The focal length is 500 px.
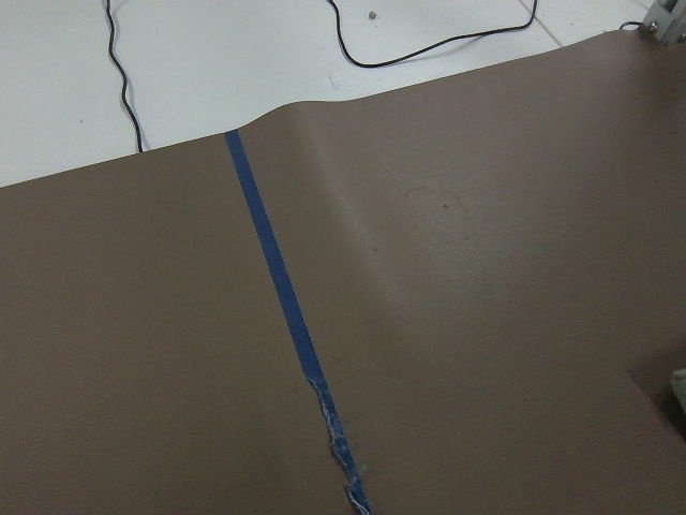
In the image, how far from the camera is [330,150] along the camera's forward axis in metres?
0.363

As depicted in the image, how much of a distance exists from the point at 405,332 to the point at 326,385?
0.056m

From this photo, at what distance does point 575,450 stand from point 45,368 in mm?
291

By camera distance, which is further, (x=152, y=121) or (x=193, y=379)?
(x=152, y=121)

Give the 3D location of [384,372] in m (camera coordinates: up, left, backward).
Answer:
(-0.063, -0.023, -0.280)

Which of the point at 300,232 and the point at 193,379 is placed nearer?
the point at 193,379

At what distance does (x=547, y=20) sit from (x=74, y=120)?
0.560m

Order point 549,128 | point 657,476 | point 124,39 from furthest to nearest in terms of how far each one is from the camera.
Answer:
point 124,39 → point 549,128 → point 657,476

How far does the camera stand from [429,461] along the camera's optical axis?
0.257 metres

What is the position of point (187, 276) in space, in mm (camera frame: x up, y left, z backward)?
(-10, 97, -310)

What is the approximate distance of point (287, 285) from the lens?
307 millimetres

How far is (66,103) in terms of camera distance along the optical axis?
527 millimetres

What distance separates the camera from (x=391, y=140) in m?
0.369

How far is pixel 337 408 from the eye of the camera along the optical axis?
0.886 feet

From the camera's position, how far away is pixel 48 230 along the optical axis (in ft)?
1.067

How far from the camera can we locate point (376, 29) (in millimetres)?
601

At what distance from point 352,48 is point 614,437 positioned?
485mm

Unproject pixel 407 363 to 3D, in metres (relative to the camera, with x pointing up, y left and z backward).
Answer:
(-0.058, -0.037, -0.283)

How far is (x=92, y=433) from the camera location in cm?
26.2

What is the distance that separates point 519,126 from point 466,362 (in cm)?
19.6

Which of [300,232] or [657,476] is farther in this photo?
[300,232]

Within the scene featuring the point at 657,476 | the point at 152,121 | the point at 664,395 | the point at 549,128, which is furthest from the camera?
the point at 152,121

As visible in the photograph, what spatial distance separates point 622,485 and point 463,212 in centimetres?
18.0
